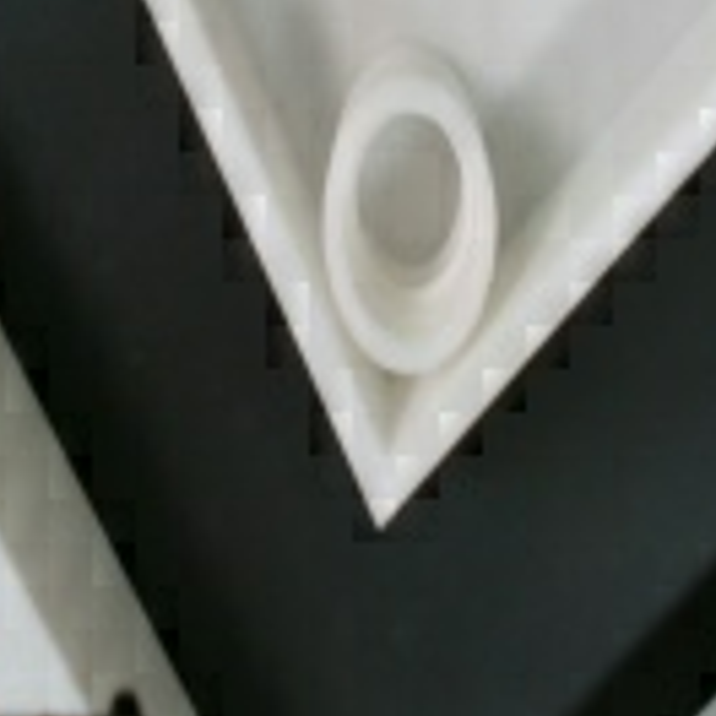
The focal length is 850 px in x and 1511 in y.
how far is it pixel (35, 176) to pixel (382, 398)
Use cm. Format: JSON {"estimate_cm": 8.0}
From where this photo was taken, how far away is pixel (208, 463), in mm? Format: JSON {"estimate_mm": 200}
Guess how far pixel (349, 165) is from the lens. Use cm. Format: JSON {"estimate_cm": 15.8}
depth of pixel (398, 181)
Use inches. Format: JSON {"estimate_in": 7.2}
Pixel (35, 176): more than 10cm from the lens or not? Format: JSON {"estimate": true}
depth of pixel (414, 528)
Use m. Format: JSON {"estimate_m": 0.199}
